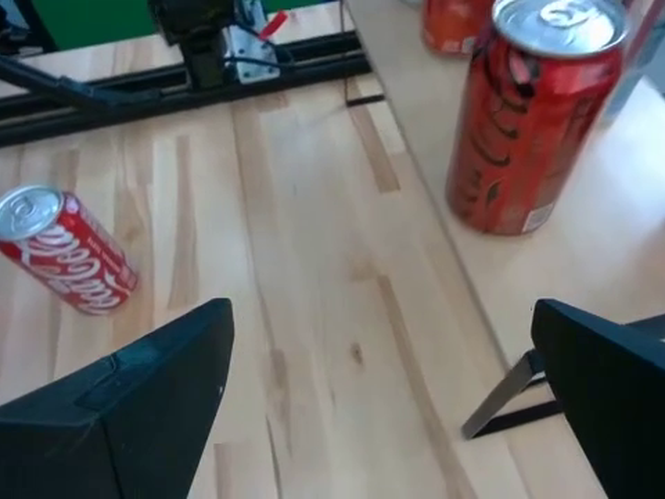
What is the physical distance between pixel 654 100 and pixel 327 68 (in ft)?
1.240

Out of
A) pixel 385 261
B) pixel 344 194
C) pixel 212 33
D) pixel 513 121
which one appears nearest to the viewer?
pixel 513 121

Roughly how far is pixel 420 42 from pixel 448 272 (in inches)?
8.10

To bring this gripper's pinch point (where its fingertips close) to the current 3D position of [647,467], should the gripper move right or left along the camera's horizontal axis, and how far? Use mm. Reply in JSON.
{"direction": "right", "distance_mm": 36}

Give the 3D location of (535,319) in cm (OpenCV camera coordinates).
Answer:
(4.9, 1.7, 10.6)

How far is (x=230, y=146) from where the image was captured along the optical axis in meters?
0.537

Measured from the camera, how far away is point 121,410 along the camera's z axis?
2.50 inches

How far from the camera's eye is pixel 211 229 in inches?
18.60

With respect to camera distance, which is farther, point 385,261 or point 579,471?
point 385,261

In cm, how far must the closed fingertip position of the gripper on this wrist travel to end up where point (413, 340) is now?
29.2

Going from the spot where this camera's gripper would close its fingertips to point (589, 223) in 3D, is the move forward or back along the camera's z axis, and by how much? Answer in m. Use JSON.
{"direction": "forward", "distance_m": 0.158}

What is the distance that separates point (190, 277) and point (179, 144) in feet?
0.622

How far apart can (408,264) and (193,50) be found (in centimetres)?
35.6

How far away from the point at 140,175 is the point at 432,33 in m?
0.355

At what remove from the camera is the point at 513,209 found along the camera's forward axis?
0.239 m

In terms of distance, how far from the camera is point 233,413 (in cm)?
36.9

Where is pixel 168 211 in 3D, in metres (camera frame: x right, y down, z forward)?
(-0.175, -0.041, 0.490)

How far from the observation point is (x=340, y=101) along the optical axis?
564mm

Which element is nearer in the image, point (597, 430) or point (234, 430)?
point (597, 430)

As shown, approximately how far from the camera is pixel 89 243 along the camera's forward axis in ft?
1.192

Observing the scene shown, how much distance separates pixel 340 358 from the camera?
38.6 centimetres

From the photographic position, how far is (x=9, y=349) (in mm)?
416

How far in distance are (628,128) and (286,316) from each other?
309 mm

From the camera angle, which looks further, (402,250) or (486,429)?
(402,250)

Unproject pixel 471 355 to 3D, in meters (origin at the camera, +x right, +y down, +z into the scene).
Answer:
(0.118, 0.089, 0.376)

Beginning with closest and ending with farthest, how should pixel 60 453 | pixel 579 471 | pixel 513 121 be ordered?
pixel 60 453 < pixel 513 121 < pixel 579 471

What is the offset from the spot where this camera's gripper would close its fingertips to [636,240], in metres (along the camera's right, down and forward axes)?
(0.165, -0.023, 0.148)
